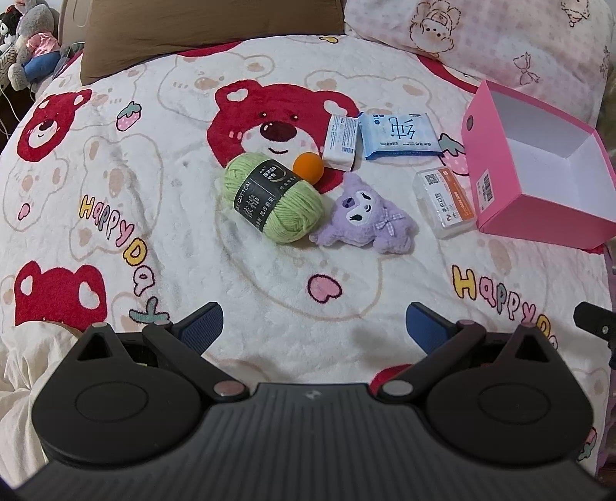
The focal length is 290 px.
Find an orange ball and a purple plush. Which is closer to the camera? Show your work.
Orange ball: at (308, 166), depth ≈ 35.3 cm
Purple plush: at (362, 216), depth ≈ 31.7 cm
Depths: 31.7 < 35.3
Closer: purple plush
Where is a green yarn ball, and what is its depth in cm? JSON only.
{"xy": [298, 211], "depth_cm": 28.7}
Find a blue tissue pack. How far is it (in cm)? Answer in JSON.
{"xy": [385, 134], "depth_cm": 38.7}
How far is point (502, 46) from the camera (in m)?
0.382
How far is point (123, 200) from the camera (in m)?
0.346
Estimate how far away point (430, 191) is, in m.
0.340
